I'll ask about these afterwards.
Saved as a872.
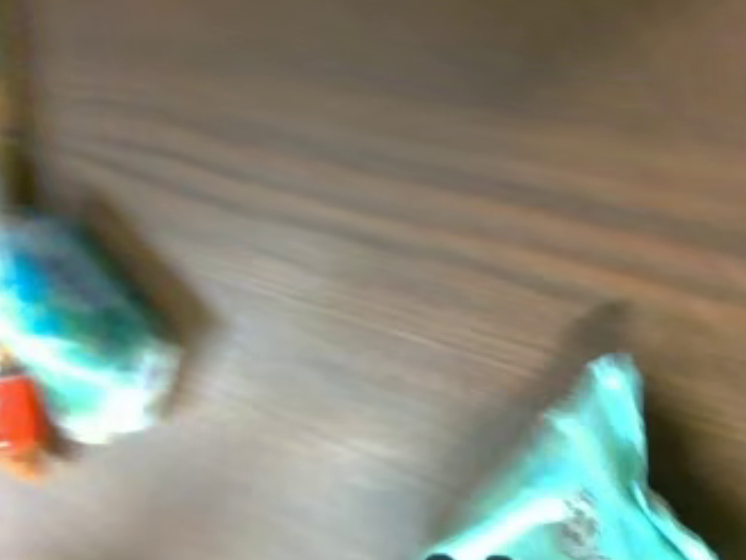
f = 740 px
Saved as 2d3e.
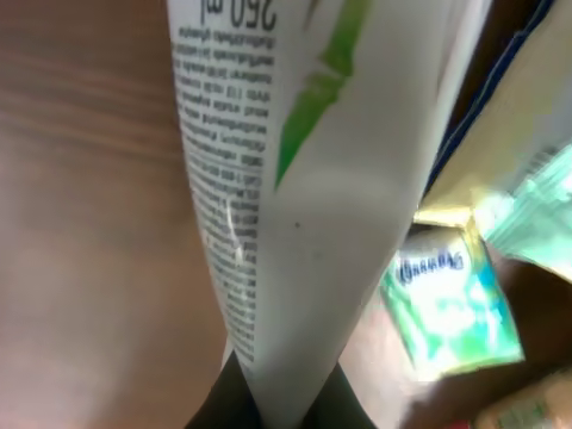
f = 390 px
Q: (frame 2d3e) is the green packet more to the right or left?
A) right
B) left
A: A
